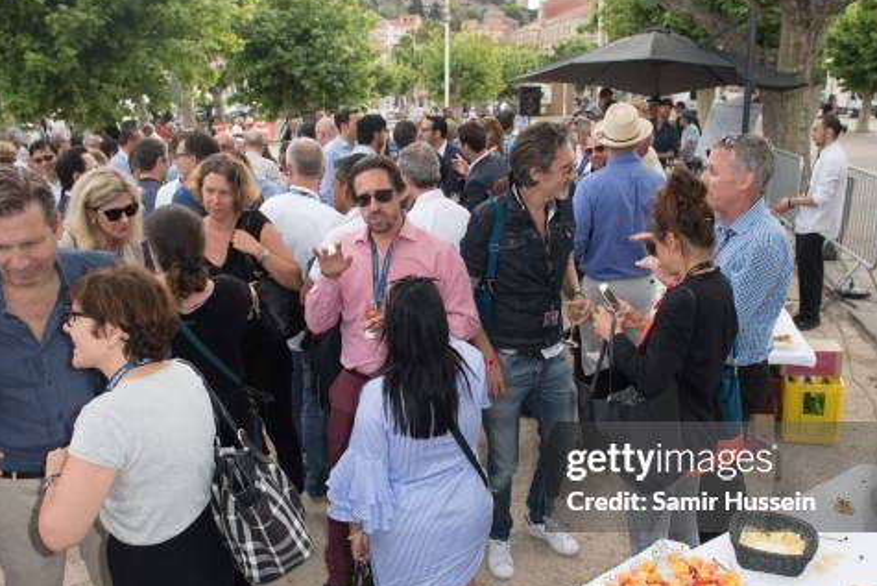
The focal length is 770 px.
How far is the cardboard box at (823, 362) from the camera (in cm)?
518.4
